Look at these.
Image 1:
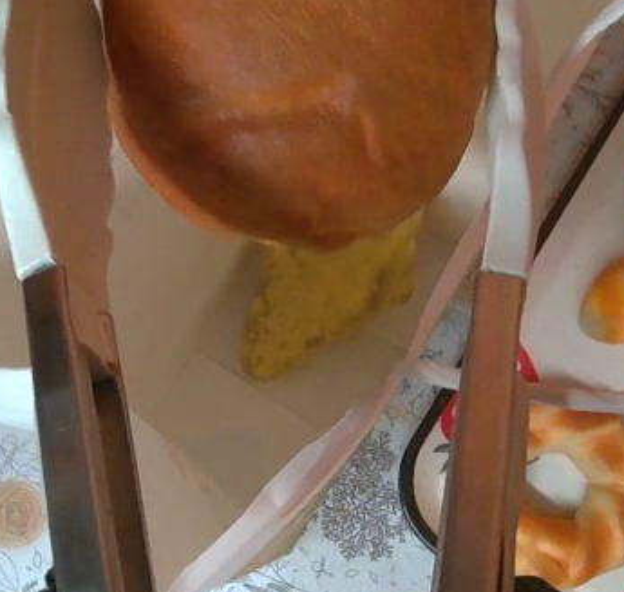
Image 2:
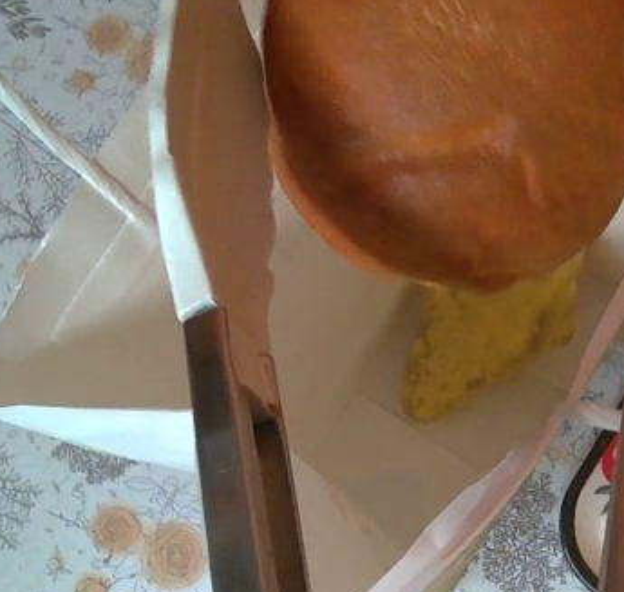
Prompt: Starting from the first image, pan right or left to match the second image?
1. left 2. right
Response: 1

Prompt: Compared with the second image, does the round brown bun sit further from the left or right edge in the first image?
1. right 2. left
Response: 1

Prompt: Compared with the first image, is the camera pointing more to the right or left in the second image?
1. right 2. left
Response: 2

